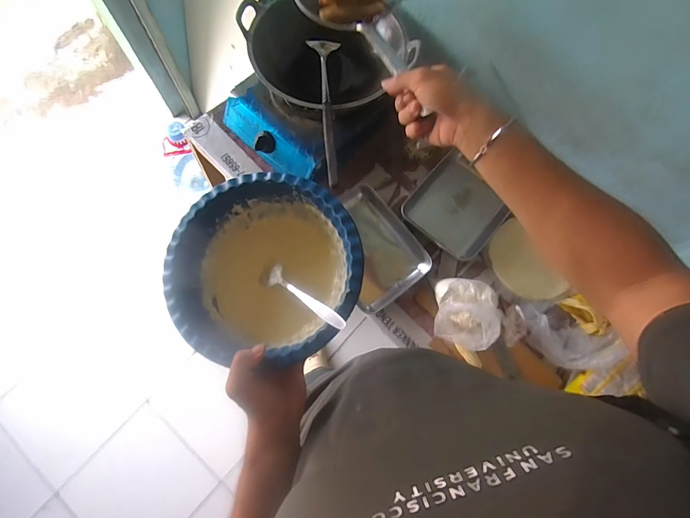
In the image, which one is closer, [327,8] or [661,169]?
[327,8]

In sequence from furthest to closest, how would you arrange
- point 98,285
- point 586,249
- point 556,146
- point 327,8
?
1. point 98,285
2. point 556,146
3. point 327,8
4. point 586,249

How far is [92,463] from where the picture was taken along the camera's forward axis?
1.36 metres

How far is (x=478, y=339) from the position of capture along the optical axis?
731mm

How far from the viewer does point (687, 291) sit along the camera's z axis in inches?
12.03

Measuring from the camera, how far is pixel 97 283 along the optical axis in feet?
6.09

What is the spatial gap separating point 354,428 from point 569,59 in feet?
2.44

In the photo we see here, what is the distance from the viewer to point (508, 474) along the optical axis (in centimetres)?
20.1

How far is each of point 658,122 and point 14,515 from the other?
7.876 ft

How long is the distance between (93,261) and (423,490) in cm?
231.1

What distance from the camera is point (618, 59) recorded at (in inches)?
24.69

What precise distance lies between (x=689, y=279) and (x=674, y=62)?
1.620 feet

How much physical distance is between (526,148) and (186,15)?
1.50 m

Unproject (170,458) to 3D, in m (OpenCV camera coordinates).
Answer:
(-0.666, 0.758, 1.407)

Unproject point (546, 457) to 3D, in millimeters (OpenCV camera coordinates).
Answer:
(111, 109, 203)

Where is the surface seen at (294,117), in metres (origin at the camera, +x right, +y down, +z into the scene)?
(-0.115, -0.324, 0.844)

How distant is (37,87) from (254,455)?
235.4 cm

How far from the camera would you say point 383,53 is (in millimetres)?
514

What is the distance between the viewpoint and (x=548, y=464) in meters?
0.20

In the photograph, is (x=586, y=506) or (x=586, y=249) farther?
(x=586, y=249)

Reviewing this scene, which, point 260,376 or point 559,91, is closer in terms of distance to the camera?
point 260,376

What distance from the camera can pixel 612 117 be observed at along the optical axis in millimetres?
696

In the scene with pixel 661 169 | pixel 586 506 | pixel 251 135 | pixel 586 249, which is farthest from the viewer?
pixel 251 135
